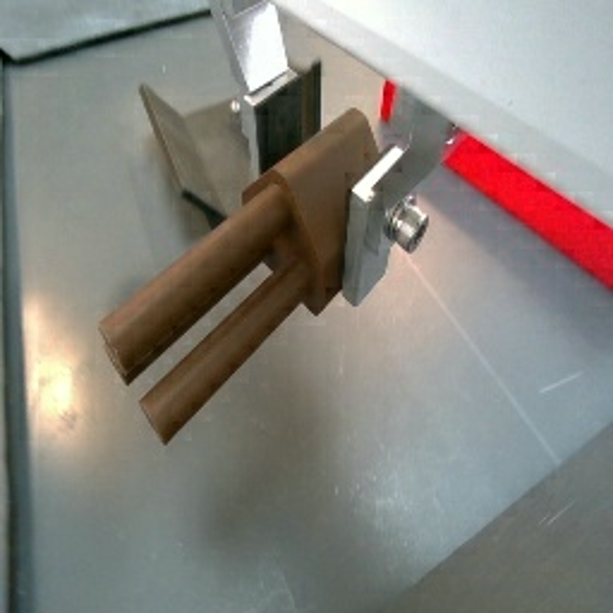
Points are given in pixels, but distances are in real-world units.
The distance separating point (49, 408) and point (453, 448) is roughly 22.2 cm.
The distance separating point (286, 487) and point (355, 434) is roughly 4.2 cm.
The distance separating point (142, 468) and point (266, 46) is roughly 16.0 cm.
Between point (286, 487) and point (266, 46), the object deeper in the scene is point (286, 487).
In this image, the depth of point (355, 434) is roughly 19.8 cm.
Out of point (142, 468) and point (451, 73), closest to the camera is point (451, 73).
Looking through the camera, point (49, 408) is about 20.8 cm away.
